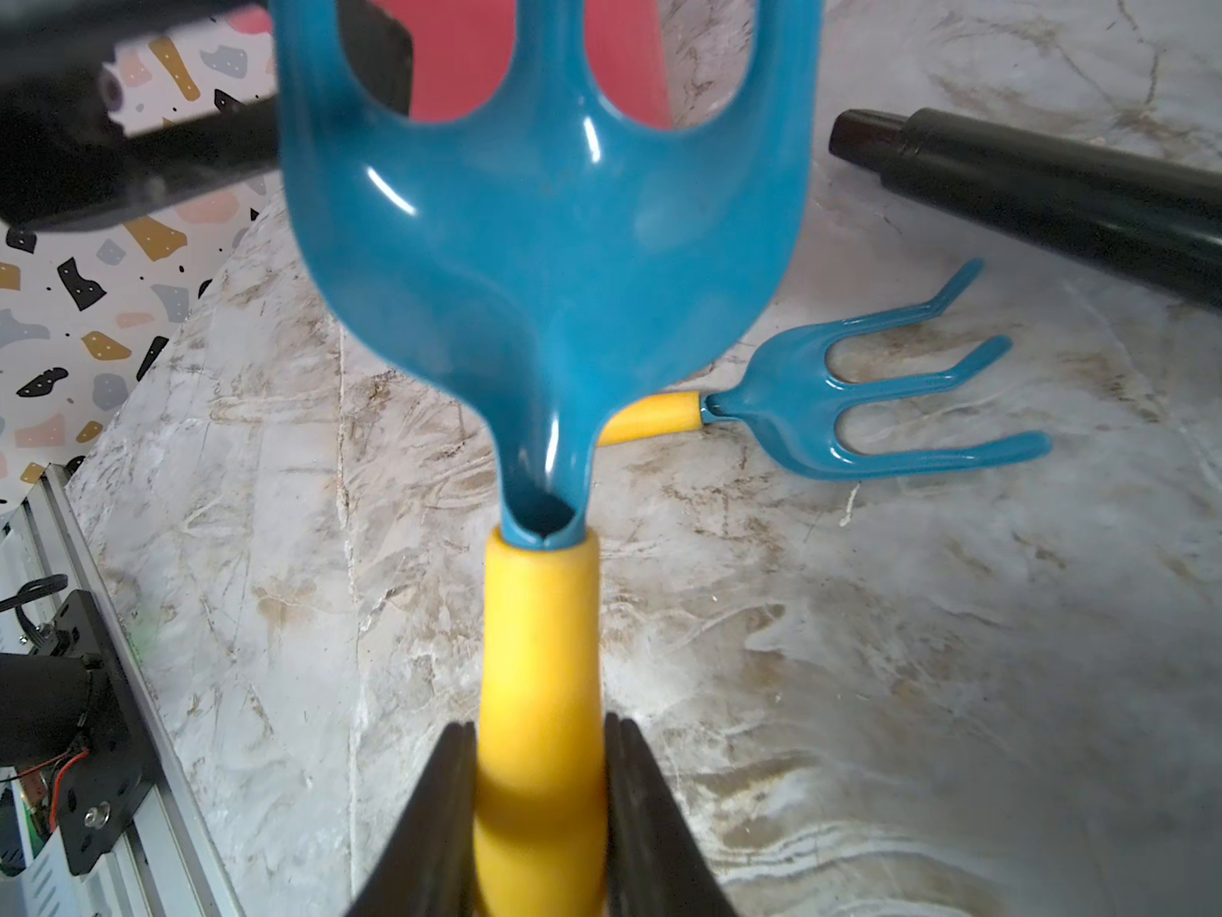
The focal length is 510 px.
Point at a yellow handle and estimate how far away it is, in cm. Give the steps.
Location: (540, 826)
Opposite edges: (478, 724), (601, 724)
Size in pixels = 601 - 478 = 123 px
Real size ≈ 1.8 cm
Depth = focal length * real size / size in pixels = 510 * 1.8 / 123 = 7.5 cm
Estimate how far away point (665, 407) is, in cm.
24.2
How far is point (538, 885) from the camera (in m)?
0.068
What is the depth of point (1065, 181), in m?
0.193
